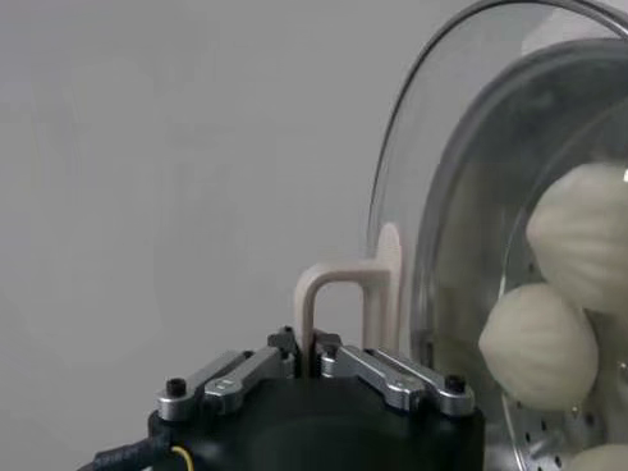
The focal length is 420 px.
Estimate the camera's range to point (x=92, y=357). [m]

About 0.511 m.

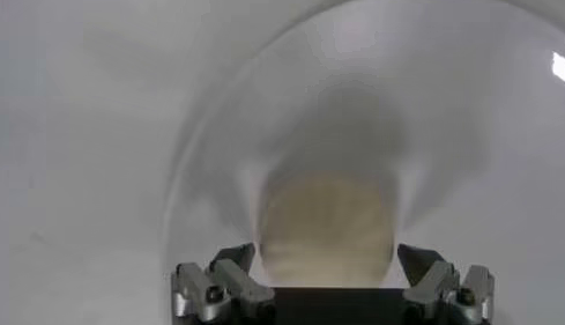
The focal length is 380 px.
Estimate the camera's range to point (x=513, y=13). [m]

About 0.215 m.

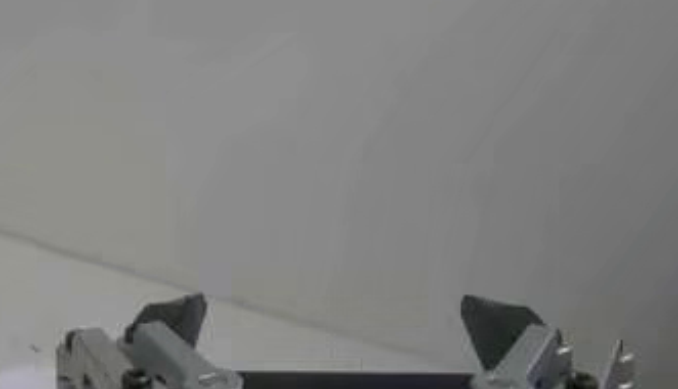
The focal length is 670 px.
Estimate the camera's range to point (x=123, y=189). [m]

About 0.565 m.

